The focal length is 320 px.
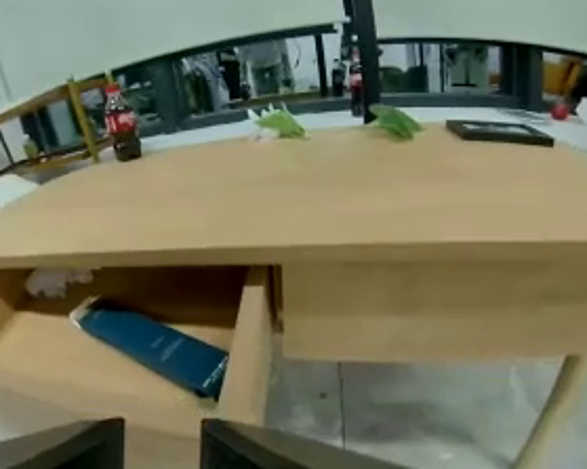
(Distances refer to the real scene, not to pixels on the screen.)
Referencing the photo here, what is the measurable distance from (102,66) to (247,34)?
26.43 inches

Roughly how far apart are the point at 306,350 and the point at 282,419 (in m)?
0.373

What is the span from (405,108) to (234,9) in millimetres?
800

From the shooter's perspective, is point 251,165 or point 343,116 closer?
point 251,165

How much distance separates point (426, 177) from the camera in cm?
33.6

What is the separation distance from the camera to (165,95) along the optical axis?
1309 mm

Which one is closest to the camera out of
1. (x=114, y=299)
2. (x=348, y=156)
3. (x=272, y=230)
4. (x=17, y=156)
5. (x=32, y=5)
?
(x=272, y=230)

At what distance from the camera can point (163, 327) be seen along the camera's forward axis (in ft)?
0.850

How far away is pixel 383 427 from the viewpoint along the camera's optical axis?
0.548m

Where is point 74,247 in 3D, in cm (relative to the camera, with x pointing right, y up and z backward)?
(-18.8, -0.9, -23.3)

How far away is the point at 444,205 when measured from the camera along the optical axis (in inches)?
10.69

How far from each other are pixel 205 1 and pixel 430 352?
1.393m

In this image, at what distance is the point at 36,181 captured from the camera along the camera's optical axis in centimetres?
87.6

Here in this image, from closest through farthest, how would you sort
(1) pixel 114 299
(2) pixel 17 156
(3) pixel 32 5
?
(1) pixel 114 299, (3) pixel 32 5, (2) pixel 17 156

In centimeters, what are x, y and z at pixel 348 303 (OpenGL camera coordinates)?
(4.2, -5.1, -24.7)

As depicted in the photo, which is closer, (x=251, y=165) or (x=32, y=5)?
(x=251, y=165)

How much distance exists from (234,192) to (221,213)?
0.181ft

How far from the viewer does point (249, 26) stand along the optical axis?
1.174 meters

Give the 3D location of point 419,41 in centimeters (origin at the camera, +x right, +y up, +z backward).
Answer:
(53.7, 73.9, -122.4)

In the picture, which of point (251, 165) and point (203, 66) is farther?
point (203, 66)

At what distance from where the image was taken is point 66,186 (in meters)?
0.473

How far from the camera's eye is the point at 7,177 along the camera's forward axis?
78.3cm

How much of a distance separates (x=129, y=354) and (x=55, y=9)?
65.98 inches
